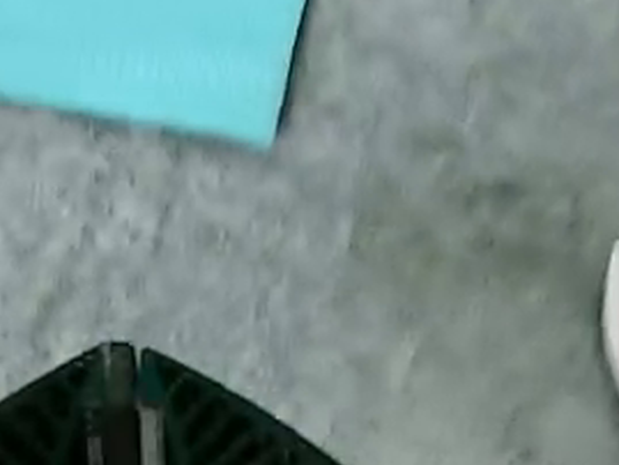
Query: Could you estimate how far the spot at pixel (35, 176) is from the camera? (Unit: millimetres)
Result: 194
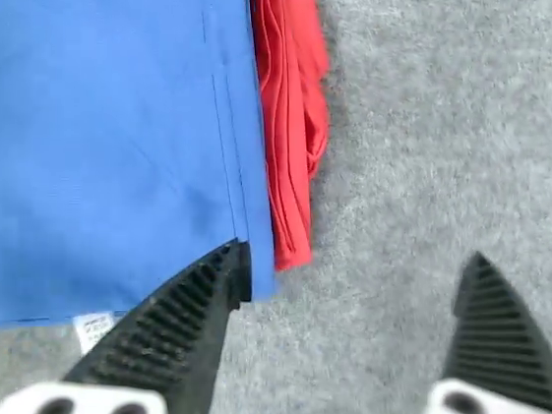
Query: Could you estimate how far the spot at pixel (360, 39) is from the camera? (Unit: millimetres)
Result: 236
